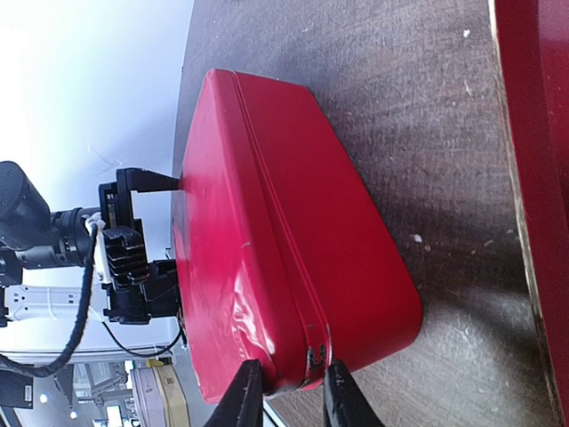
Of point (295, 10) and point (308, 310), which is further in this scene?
point (295, 10)

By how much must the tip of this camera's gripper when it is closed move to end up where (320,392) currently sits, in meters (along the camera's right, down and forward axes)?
(0.020, 0.067, 0.086)

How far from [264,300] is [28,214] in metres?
0.217

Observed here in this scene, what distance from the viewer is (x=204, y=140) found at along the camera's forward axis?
0.165 meters

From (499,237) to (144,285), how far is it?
0.271 meters

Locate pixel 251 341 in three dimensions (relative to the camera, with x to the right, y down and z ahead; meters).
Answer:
(-0.013, 0.044, 0.096)

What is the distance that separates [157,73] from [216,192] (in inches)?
25.77

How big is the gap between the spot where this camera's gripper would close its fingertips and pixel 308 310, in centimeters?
2.3

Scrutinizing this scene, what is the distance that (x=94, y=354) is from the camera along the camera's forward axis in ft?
2.076

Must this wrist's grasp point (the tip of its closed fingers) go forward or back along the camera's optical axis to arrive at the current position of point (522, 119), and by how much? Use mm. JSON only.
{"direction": "back", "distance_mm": 28}

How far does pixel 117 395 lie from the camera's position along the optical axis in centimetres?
106.4

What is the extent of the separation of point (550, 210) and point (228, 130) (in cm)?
12.9

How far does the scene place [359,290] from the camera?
0.109m

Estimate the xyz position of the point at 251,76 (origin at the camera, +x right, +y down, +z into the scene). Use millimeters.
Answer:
(-23, -81, 168)

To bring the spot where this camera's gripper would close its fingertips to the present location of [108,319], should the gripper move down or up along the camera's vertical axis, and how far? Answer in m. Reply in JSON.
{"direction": "down", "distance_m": 0.135}

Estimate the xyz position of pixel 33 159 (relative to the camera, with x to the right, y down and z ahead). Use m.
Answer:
(-0.589, -0.120, 0.514)

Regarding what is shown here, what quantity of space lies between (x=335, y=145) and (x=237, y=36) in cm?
24.6

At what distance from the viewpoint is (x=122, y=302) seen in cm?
45.0

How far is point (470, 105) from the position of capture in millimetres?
97

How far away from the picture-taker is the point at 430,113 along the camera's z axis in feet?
0.373

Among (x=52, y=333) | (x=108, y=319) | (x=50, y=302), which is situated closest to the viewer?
(x=50, y=302)

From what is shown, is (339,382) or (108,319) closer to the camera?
(339,382)

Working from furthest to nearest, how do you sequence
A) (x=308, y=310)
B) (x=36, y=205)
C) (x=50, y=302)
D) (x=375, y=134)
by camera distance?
1. (x=50, y=302)
2. (x=36, y=205)
3. (x=375, y=134)
4. (x=308, y=310)

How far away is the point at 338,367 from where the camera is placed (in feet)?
0.270

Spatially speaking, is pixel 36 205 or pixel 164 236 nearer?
pixel 36 205

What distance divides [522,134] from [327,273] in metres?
0.080

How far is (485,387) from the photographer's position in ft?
0.283
